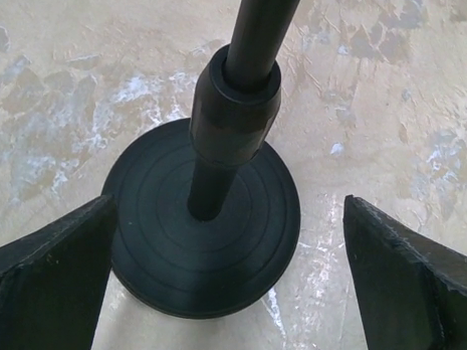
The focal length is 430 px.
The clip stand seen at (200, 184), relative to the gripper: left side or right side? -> Left.
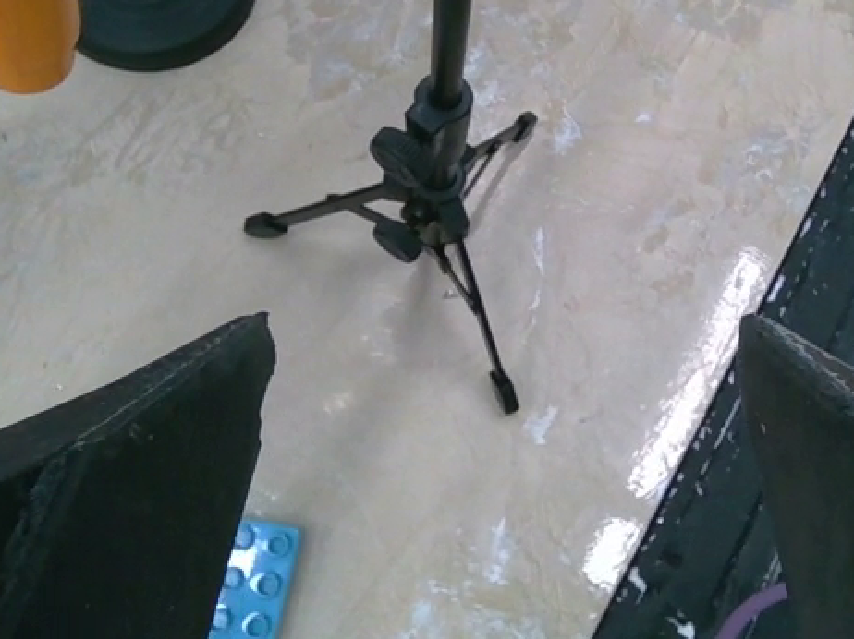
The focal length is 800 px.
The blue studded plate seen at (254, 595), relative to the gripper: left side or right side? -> Left.
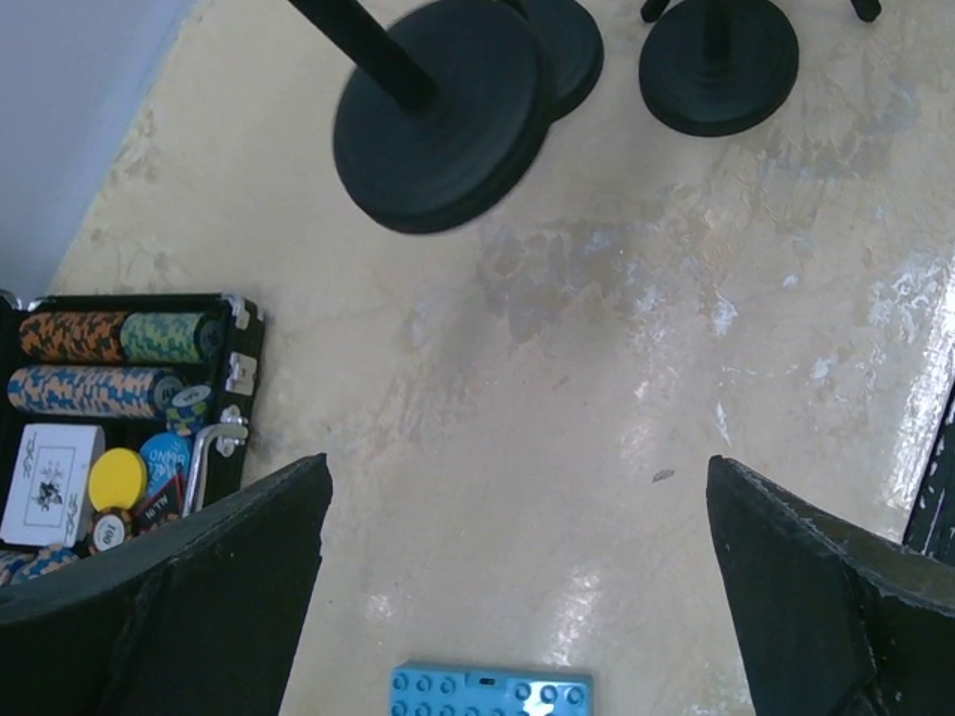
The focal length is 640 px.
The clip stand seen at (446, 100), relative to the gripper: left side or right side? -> Left.
